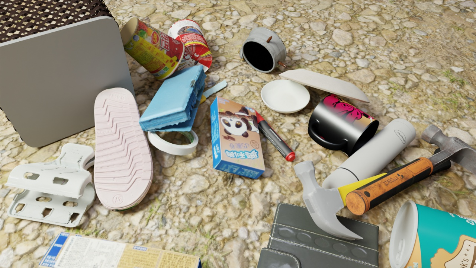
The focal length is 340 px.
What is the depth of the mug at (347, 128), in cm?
63.1
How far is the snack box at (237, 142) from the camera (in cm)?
62.5
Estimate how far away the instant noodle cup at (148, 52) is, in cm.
72.0
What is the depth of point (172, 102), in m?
0.655
